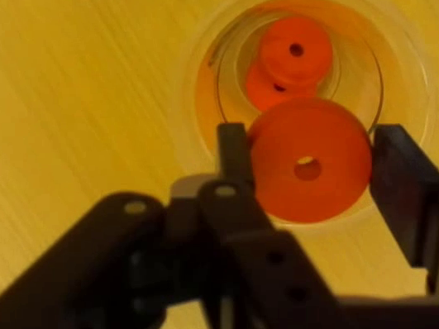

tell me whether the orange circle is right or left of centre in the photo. right
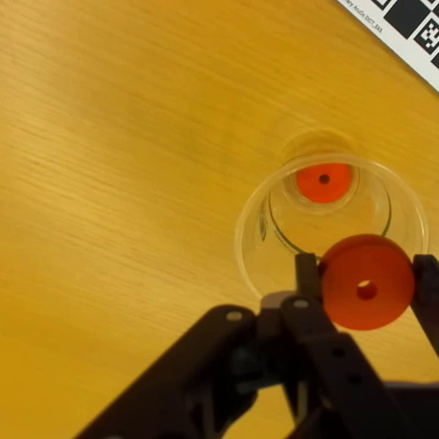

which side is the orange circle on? right
